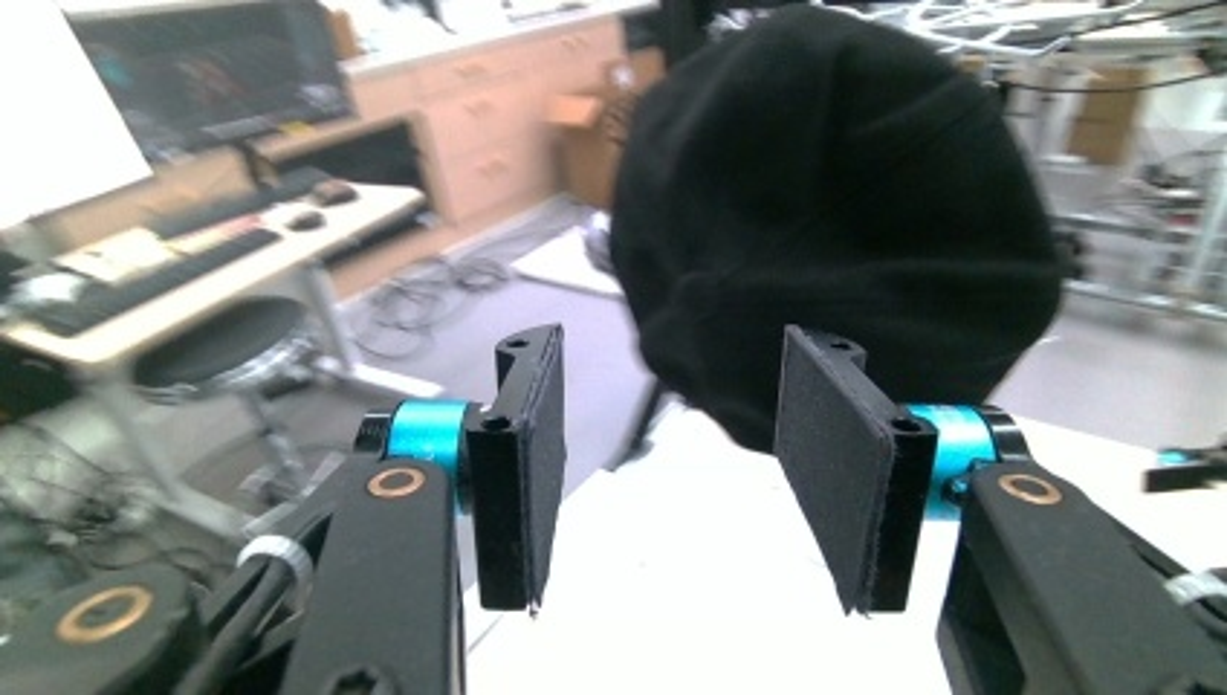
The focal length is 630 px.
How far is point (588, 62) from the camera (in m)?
3.19
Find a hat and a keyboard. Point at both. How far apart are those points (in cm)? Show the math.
Hat: pixel (843, 218), depth ≈ 26.1 cm
Keyboard: pixel (177, 276), depth ≈ 122.1 cm
Difference across the image ≈ 95.3 cm
Depth difference = 122.1 − 26.1 = 96.0 cm
Distance = √(difference across the image² + depth difference²) = √(95.3² + 96.0²) = 135.3 cm
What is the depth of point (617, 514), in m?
0.60
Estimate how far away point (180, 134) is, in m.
1.41
